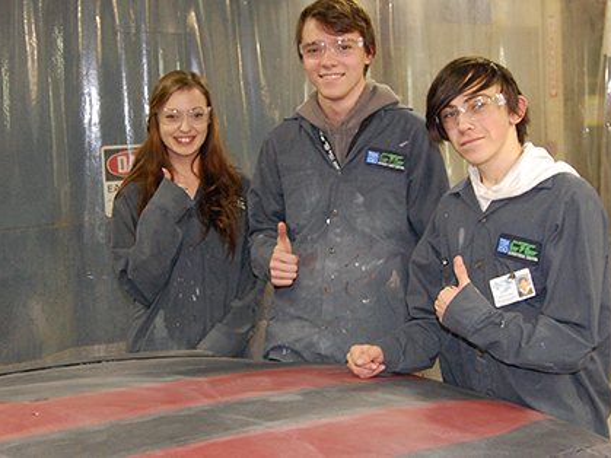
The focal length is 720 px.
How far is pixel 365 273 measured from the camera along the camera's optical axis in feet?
6.33

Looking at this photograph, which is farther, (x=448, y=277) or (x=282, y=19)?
(x=282, y=19)

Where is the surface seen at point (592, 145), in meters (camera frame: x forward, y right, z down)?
(4.07, 1.63, -0.48)

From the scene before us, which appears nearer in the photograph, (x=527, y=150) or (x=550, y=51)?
(x=527, y=150)

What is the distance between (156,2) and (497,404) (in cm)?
279

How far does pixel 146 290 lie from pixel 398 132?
95 centimetres

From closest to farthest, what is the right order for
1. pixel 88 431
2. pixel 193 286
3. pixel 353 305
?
pixel 88 431 < pixel 353 305 < pixel 193 286

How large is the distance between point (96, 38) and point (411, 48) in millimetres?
1547

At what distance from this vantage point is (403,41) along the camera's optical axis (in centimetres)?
367

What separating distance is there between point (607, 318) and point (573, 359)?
0.52ft

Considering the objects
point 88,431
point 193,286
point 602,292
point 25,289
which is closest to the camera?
point 88,431

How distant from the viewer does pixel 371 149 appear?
1960 millimetres

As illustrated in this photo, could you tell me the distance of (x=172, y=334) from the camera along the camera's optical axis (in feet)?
7.55

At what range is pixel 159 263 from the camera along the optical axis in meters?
2.22

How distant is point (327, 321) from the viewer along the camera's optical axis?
6.38 feet

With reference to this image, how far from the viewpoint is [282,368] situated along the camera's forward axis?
1.61 meters

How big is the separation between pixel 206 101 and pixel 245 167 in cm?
138

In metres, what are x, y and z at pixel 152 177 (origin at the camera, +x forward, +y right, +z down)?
(2.33, -0.49, -0.17)

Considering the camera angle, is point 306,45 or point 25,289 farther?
point 25,289

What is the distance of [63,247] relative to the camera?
348 cm

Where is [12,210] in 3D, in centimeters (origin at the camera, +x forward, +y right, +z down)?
(335, -135, -8)

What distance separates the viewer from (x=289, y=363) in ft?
5.59

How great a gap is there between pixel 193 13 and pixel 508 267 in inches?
99.5
